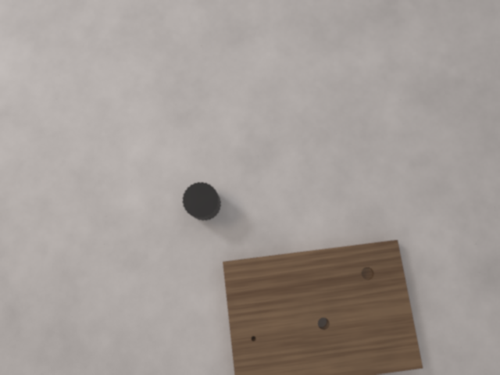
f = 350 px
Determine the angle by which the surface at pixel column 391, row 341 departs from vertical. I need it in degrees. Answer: 90 degrees.
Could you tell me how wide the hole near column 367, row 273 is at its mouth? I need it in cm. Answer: 1.2 cm.
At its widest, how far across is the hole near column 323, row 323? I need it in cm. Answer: 1.1 cm.
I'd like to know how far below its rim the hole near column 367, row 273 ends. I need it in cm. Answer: 0.5 cm.
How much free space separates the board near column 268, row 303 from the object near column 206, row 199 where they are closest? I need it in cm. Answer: 4.4 cm.
